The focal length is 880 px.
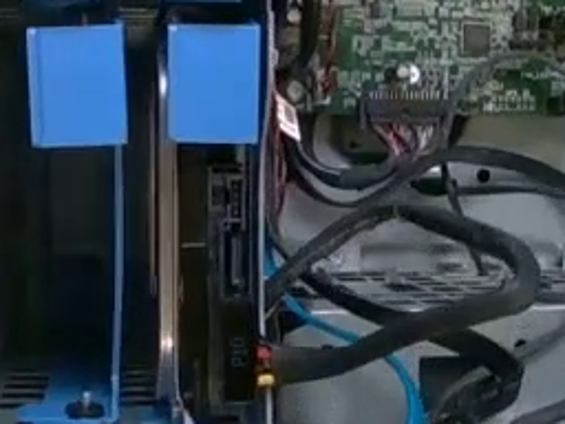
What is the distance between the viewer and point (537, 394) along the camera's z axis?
27.2 cm

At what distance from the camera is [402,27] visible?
1.118 ft

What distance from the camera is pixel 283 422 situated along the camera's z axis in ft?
0.85

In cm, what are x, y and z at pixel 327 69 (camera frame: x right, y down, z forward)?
(1.6, -5.3, 33.2)

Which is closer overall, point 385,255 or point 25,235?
point 25,235

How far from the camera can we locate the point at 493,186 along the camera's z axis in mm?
354

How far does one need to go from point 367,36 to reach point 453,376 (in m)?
0.14

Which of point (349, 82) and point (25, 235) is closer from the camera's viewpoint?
point (25, 235)

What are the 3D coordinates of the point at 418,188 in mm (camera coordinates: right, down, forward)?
(52, -9, 346)

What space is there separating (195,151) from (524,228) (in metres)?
0.21

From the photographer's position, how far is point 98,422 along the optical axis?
20.3cm

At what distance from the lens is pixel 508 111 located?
352 millimetres

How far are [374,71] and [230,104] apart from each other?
157 mm

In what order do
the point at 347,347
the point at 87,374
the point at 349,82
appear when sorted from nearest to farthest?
the point at 347,347 → the point at 87,374 → the point at 349,82

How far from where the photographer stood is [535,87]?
1.163ft

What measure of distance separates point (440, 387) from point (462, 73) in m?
0.14

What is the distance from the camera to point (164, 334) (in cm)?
20.2

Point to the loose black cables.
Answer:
(493,303)
